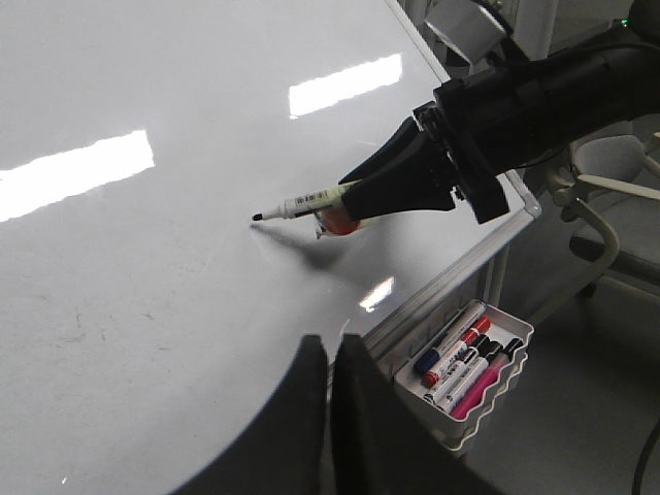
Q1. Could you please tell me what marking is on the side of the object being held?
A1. Dark printed markings

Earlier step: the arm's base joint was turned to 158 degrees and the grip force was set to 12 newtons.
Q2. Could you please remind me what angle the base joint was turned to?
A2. 158 degrees

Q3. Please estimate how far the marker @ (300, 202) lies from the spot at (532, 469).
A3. roughly 47.3 inches

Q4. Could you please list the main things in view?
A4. Whiteboard, robotic gripper, markers, tray, chair

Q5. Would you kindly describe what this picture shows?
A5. A black robotic gripper holds a marker near a whiteboard, with a tray of more markers below.

